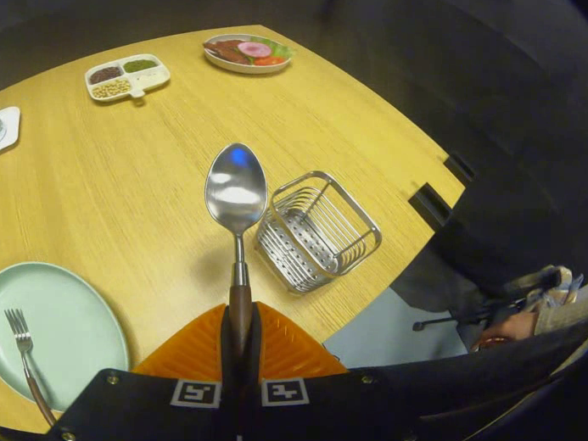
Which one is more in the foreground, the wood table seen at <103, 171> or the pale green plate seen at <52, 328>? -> The pale green plate, by the look of it.
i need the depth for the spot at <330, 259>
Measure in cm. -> That's 29.8 centimeters.
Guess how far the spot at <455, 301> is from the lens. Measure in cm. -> That's 125.7 centimeters.
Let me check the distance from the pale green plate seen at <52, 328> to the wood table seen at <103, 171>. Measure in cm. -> It's about 23.3 centimeters.
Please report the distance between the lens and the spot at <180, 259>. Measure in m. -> 0.264 meters, roughly.
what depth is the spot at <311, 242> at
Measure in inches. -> 11.9 inches from the camera.
